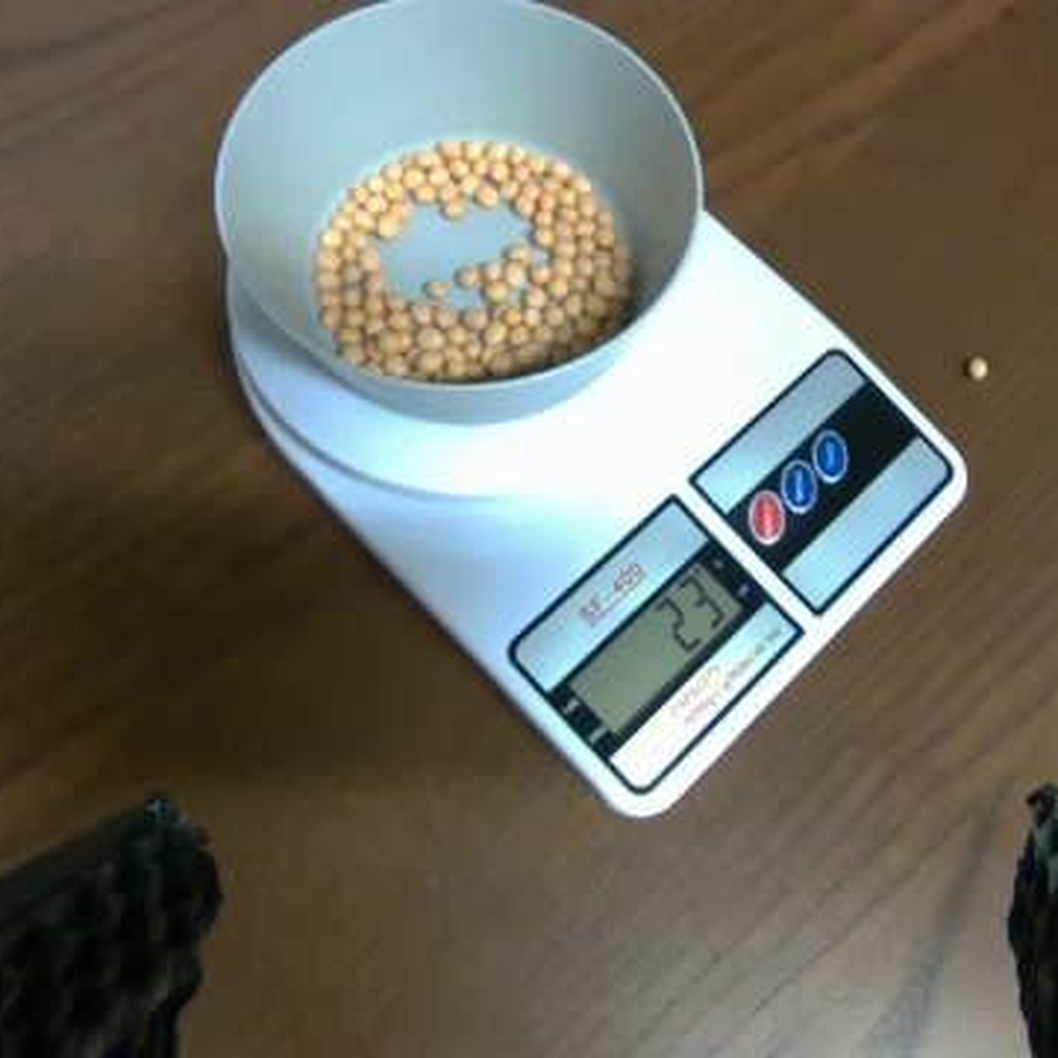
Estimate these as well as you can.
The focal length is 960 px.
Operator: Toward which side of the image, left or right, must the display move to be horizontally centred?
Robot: left
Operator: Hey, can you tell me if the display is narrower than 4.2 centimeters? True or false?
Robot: true
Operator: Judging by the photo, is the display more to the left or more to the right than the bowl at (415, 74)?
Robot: right
